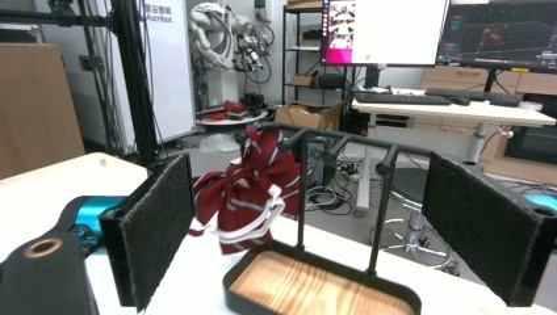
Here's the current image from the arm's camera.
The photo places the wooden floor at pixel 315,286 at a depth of 0.33m.
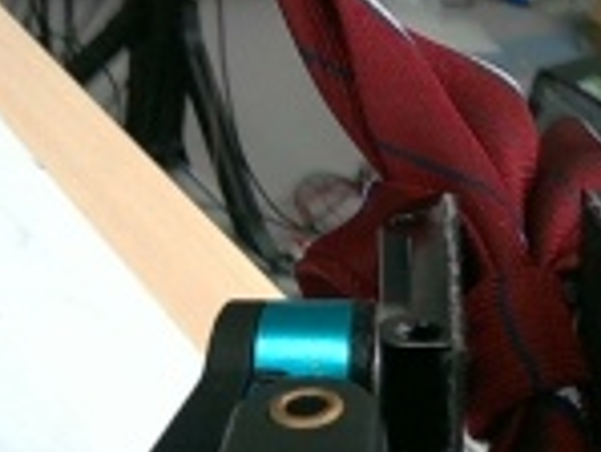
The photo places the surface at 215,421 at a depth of 0.08m.
